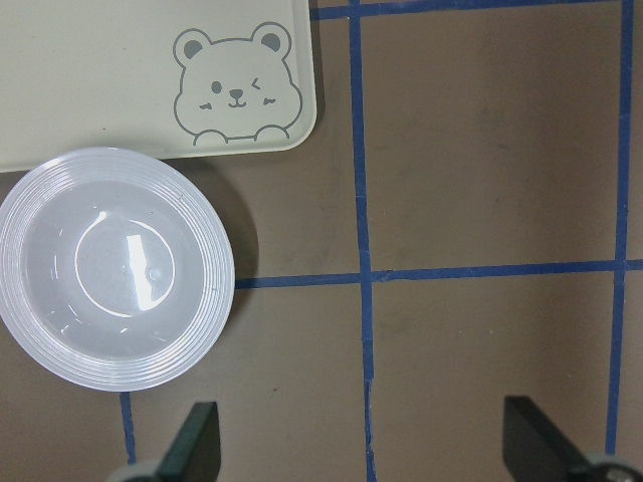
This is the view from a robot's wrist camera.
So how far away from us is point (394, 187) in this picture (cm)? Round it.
approximately 43 cm
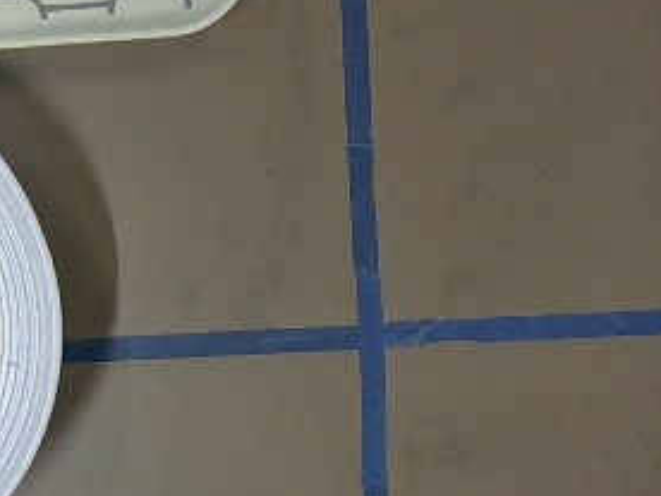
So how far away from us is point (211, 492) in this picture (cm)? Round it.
approximately 46 cm
